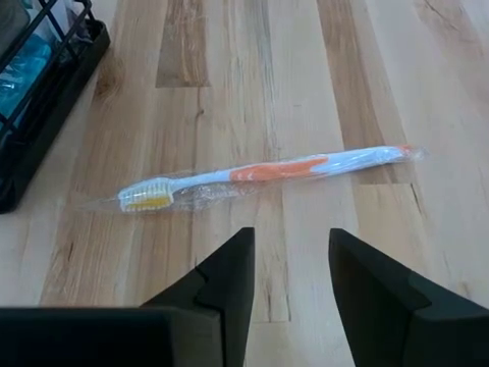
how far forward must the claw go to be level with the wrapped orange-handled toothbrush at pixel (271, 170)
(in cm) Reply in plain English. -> The fingertips would draw even with the wrapped orange-handled toothbrush at pixel (271, 170) after a forward move of 10.3 cm.
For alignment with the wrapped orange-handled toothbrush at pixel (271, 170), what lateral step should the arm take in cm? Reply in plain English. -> Centering the tool tip on the wrapped orange-handled toothbrush at pixel (271, 170) calls for a sideways translation of 0.4 cm left.
